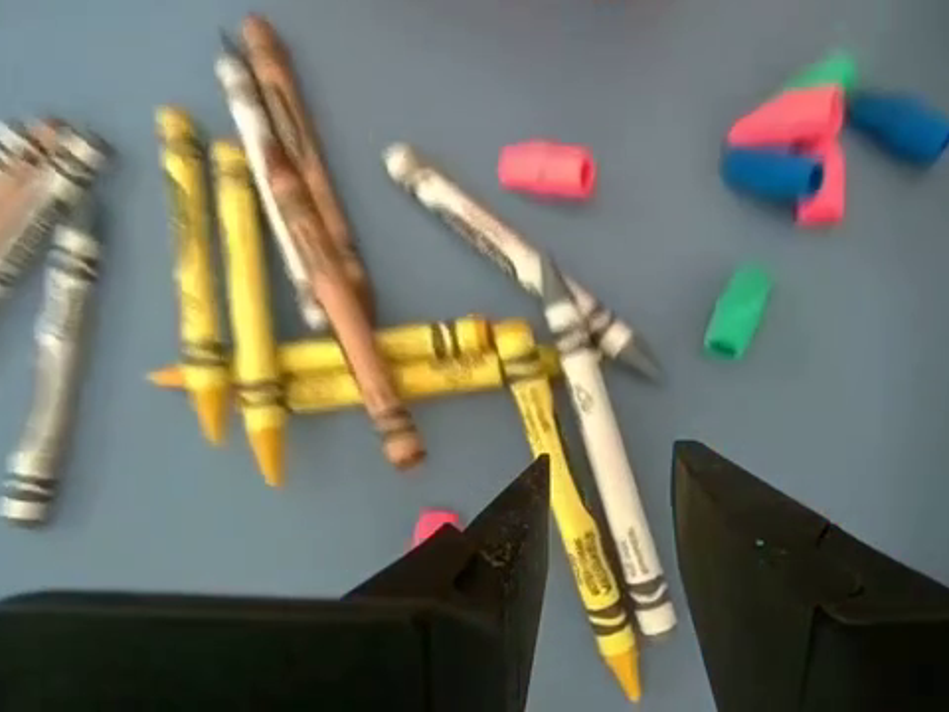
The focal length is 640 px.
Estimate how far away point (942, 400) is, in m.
0.148
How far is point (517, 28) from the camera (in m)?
0.170
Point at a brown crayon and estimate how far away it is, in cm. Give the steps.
Location: (329, 283)
Opposite edges: (267, 143), (412, 466)
Span in the image = sqrt((412 - 267)**2 + (466 - 143)**2) = 354 px
Physical span ~ 9.2 cm
Distance = focal length * physical span / span in the image = 640 * 9.2 / 354 = 16.6 cm
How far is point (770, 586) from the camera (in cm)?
6.6
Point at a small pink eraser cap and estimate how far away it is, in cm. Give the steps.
Location: (544, 169)
Opposite edges: (500, 162), (596, 175)
Span in the image = sqrt((596 - 500)**2 + (175 - 162)**2) = 97 px
Physical span ~ 2.4 cm
Distance = focal length * physical span / span in the image = 640 * 2.4 / 97 = 15.8 cm
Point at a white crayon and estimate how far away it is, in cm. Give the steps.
Location: (580, 358)
Opposite edges: (550, 262), (661, 635)
Span in the image = sqrt((661 - 550)**2 + (635 - 262)**2) = 389 px
Physical span ~ 9.2 cm
Distance = focal length * physical span / span in the image = 640 * 9.2 / 389 = 15.1 cm
